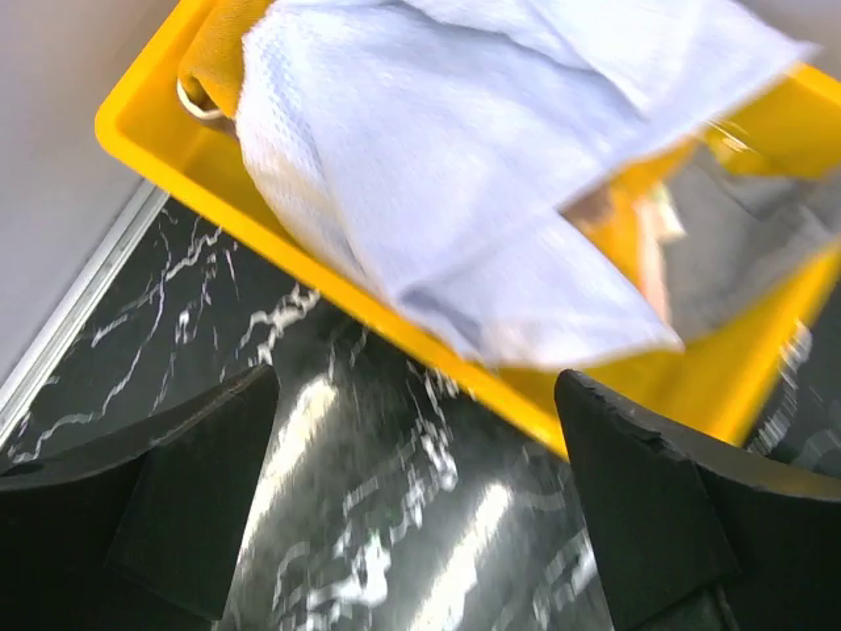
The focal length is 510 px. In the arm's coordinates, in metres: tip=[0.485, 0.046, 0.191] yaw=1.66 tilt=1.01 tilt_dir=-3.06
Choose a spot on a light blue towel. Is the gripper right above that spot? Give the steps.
Light blue towel: at (418, 134)
Spot straight below the gripper: (414, 389)
Error right in the image ≈ 0.000 m
Error up in the image ≈ 0.132 m
Image right, in the arm's axes = (cos(yaw), sin(yaw)) = (cos(1.66), sin(1.66)) = (-0.089, 0.996)
Image up, in the arm's axes = (-sin(yaw), cos(yaw)) = (-0.996, -0.089)
Move = error right × image right + error up × image up = 0.000 × (-0.089, 0.996) + 0.132 × (-0.996, -0.089) = (-0.131, -0.012) m
Target = tip + move = (0.485, 0.046) + (-0.131, -0.012) = (0.354, 0.034) m
Length of the move = √((-0.131)² + (-0.012)²) = 0.132 m
Lined up (within 0.02 m)? 0.132 ≥ 0.02, so no
